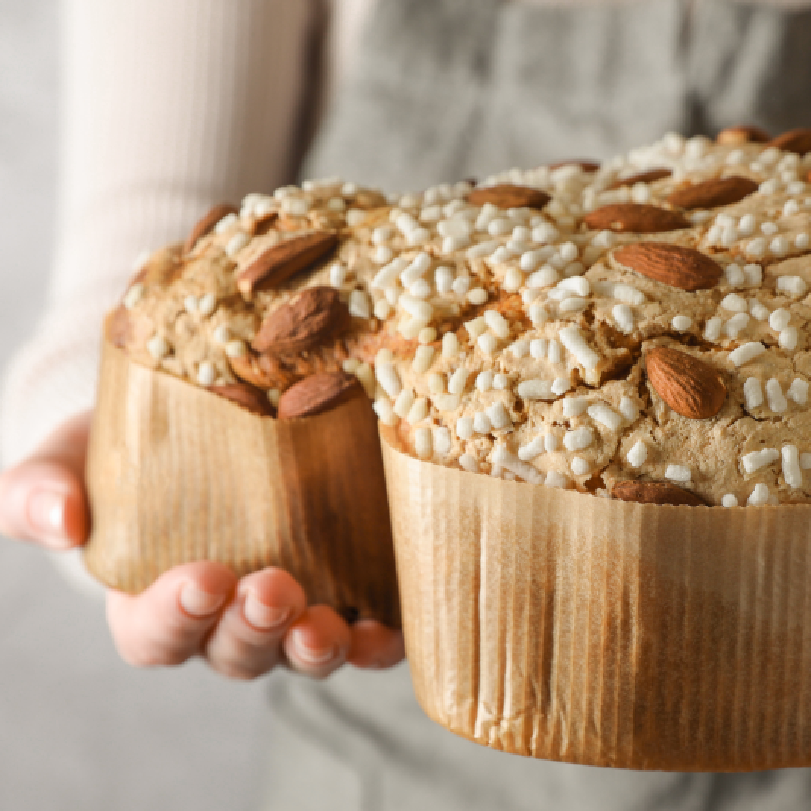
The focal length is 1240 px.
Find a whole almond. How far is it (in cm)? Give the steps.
Position in the image: (670, 265)
Edge pixels: (614, 251), (722, 275)
Size in the image = √((722 - 614)² + (275 - 251)²) = 111 px
Real size ≈ 2.3 cm
Distance = focal length × real size / size in the image = 1240 × 2.3 / 111 = 25.7 cm
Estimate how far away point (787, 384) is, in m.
0.25
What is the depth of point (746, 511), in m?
0.24
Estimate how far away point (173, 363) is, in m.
0.28
